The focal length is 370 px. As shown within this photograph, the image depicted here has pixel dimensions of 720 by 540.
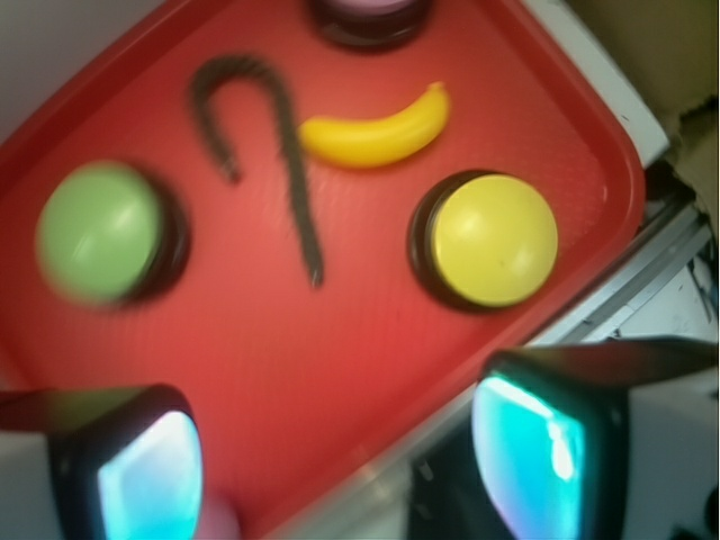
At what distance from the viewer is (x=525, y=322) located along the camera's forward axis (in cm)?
22.5

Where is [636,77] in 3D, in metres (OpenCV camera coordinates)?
(0.214, -0.144, 0.245)

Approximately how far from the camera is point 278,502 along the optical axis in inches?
9.29

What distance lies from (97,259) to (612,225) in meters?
0.314

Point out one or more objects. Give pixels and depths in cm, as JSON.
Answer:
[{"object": "banana toy", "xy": [377, 129], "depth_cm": 21.8}, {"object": "yellow button", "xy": [492, 239], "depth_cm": 20.3}]

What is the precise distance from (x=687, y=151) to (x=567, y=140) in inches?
3.98

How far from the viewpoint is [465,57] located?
0.238m

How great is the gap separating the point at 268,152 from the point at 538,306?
19.6 cm

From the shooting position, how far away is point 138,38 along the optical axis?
0.225 meters

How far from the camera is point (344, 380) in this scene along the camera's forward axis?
237mm

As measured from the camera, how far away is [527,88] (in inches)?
9.37

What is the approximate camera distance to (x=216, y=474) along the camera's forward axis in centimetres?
23.7

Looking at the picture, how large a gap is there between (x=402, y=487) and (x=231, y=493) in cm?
11.2

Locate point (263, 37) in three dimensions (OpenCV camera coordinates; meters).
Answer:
(-0.052, -0.159, 0.240)

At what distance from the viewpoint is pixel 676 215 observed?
9.39 inches
